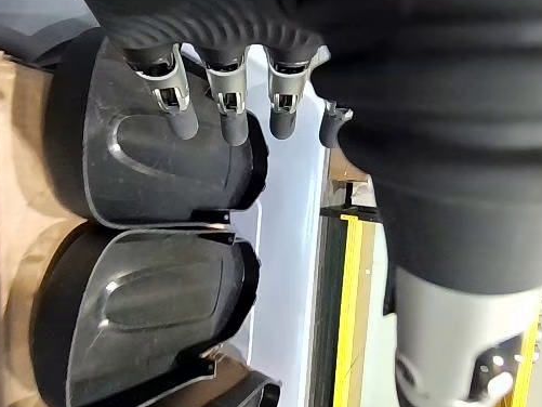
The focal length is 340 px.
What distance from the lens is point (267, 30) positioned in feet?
0.265

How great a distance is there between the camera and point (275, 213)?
534 millimetres

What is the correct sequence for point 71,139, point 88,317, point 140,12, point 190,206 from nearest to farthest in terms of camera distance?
point 140,12 < point 71,139 < point 88,317 < point 190,206

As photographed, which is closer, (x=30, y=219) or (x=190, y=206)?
(x=30, y=219)

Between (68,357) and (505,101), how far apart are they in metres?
0.299

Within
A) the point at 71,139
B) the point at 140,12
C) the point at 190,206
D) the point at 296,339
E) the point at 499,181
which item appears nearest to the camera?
the point at 499,181

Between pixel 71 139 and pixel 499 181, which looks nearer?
pixel 499 181

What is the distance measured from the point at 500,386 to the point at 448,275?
0.076 ft

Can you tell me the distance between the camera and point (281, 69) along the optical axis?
13.7 cm

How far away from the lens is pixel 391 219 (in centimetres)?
6.1

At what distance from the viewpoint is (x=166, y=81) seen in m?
0.132

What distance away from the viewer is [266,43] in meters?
0.088

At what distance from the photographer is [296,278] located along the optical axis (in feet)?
1.704

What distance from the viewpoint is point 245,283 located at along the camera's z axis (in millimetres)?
501

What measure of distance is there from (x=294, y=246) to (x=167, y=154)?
247mm

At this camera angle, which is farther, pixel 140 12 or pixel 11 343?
pixel 11 343

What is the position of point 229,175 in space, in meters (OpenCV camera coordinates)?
(-0.058, -0.038, 0.468)

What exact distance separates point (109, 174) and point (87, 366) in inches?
7.25

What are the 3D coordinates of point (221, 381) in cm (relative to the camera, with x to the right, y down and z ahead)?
(-6.4, 22.7, 42.4)

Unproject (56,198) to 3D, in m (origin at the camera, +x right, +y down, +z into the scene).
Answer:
(-0.180, -0.004, 0.275)

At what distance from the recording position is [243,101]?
16.3 cm

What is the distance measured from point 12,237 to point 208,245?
8.77 inches

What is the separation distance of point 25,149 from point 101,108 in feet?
0.238
